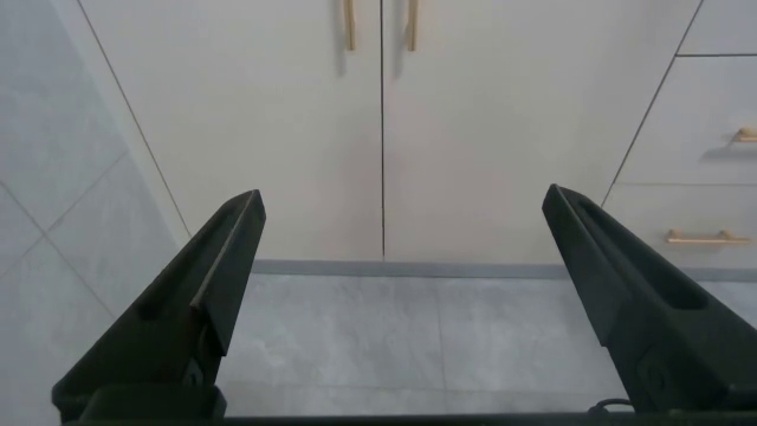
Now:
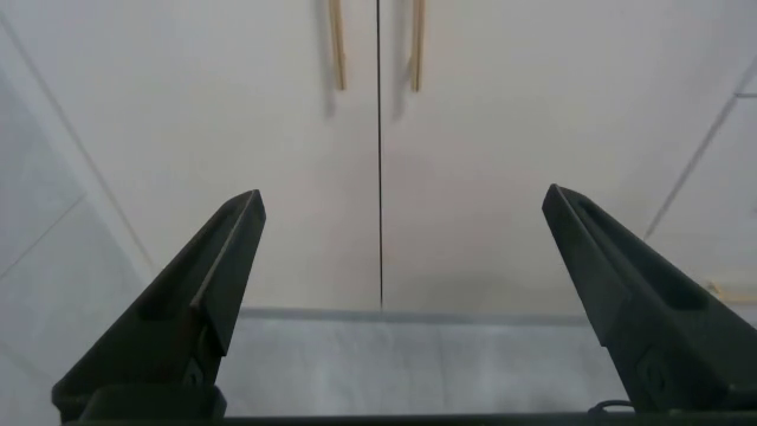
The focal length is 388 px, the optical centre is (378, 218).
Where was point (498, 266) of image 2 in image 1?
[485, 216]
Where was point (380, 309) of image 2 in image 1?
[382, 259]
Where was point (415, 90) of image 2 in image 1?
[412, 50]
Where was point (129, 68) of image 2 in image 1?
[175, 34]
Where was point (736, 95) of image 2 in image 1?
[675, 55]
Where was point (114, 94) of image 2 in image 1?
[160, 57]
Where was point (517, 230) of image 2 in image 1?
[500, 180]
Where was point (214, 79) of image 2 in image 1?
[245, 43]
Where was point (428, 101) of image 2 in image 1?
[422, 61]
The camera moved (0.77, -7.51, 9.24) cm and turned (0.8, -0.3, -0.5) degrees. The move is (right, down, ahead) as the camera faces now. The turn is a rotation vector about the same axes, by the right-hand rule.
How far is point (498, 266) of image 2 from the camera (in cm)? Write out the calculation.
Same point in image 1: (485, 216)
Lens distortion: small
With the camera's turn undone = (485, 216) rotated by (-0.8, 0.3, 0.5) degrees = (487, 222)
Shift in y = 222 - 266 = -44 px
Pixels from centre = 222 - 218 = 4 px
Depth = (focal length * move down - pixels from centre * move ahead) / shift = (388 * (-7.51) - 4 * 9.24) / (-44) = (-2913.88 - 36.96) / (-44) = -2950.84 / (-44) = 67.1 cm
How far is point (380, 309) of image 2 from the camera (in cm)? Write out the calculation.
Same point in image 1: (382, 259)
Lens distortion: small
With the camera's turn undone = (382, 259) rotated by (-0.8, 0.3, 0.5) degrees = (384, 265)
Shift in y = 265 - 309 = -44 px
Pixels from centre = 265 - 218 = 47 px
Depth = (focal length * move down - pixels from centre * move ahead) / shift = (388 * (-7.51) - 47 * 9.24) / (-44) = (-2913.88 - 434.28) / (-44) = -3348.16 / (-44) = 76.1 cm
